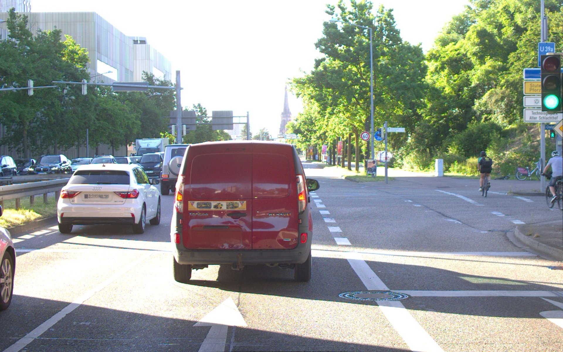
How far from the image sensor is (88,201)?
19572mm

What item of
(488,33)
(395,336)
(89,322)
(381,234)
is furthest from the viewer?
(488,33)

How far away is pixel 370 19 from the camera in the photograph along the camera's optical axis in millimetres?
66245

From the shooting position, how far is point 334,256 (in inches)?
631

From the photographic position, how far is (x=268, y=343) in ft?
28.1

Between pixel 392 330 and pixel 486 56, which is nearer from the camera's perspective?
pixel 392 330

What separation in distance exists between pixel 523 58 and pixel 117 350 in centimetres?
6093

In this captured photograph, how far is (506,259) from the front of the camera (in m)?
15.8

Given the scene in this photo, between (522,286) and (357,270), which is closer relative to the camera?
(522,286)

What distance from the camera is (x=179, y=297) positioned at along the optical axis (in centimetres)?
1130

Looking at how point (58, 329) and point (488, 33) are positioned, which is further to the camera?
point (488, 33)

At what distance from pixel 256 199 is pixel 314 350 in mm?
3852

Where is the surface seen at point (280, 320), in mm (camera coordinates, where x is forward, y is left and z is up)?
(9792, -12, -1429)

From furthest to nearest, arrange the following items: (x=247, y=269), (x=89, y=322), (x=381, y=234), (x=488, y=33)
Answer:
(x=488, y=33), (x=381, y=234), (x=247, y=269), (x=89, y=322)

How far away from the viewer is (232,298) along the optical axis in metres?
11.2

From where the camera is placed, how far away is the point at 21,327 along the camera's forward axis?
29.8 ft

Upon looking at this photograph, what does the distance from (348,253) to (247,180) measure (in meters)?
5.11

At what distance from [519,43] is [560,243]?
6332 centimetres

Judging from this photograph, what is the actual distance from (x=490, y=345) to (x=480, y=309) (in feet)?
6.98

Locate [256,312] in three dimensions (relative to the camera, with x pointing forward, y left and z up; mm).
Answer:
(10222, 240, -1417)

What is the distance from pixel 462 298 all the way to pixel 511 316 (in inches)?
49.5

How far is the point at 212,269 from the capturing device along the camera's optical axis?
12.6 metres

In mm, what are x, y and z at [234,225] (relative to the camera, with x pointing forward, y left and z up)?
(11856, 531, -618)
